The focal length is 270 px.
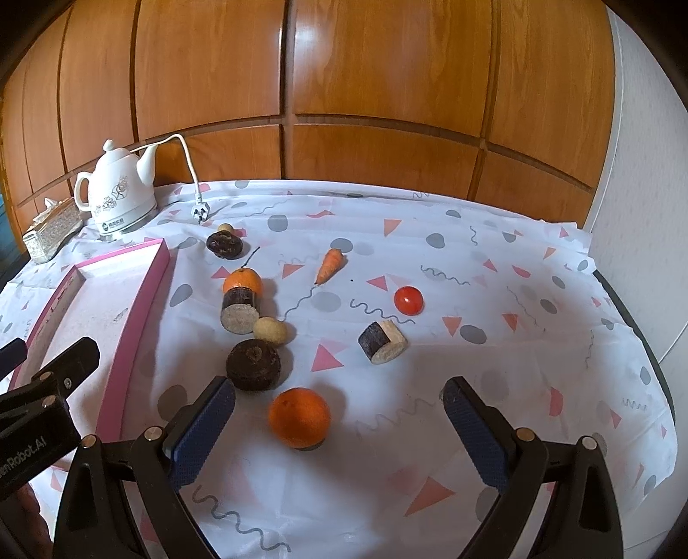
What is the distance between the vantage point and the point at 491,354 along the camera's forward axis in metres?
0.226

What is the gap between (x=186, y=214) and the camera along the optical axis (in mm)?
427

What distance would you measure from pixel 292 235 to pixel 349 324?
18.0cm

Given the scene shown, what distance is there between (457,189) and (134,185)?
64.5cm

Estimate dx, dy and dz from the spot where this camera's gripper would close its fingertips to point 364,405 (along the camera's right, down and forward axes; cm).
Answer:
(1.9, 4.2, 5.6)

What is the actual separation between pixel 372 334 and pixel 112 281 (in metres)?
0.354

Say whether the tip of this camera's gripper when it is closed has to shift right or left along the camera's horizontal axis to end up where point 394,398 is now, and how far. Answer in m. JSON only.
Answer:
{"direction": "right", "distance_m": 0.042}

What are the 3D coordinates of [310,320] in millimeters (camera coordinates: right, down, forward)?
(-26, 20, 252)

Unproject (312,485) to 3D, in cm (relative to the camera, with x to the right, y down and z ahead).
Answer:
(-1.6, 11.5, 13.4)

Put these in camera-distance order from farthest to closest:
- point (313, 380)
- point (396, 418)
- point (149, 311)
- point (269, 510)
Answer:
1. point (149, 311)
2. point (313, 380)
3. point (396, 418)
4. point (269, 510)

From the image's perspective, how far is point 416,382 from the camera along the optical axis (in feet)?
0.667

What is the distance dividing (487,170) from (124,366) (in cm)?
64.6

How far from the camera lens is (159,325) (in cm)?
21.9

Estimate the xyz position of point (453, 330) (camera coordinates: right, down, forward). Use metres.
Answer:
(0.118, 0.031, 0.251)

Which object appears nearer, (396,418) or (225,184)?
(396,418)

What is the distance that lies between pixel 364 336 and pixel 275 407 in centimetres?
9.3

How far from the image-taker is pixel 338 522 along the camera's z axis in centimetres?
11.6

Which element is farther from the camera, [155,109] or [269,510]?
[155,109]

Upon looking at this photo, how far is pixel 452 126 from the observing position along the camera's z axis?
0.391 metres

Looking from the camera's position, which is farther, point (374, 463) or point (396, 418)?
point (396, 418)

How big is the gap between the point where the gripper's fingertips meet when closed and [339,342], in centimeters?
10.4

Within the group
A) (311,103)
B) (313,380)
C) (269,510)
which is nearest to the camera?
(269,510)

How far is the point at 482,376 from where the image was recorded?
0.680ft

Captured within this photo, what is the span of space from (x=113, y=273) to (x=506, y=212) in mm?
734

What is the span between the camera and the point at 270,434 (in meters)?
0.160

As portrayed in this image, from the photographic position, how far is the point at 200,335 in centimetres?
21.5

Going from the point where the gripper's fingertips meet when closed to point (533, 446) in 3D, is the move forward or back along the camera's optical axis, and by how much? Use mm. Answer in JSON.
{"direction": "back", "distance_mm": 75}
